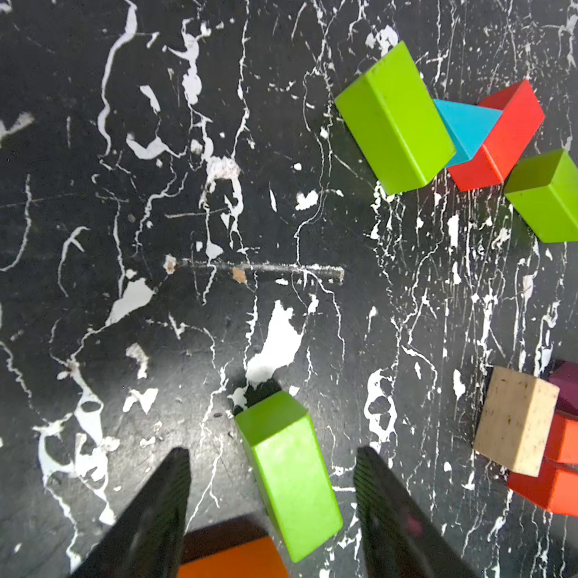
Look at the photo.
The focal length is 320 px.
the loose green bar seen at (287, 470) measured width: 3.0 centimeters.
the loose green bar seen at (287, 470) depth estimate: 14.1 centimeters.
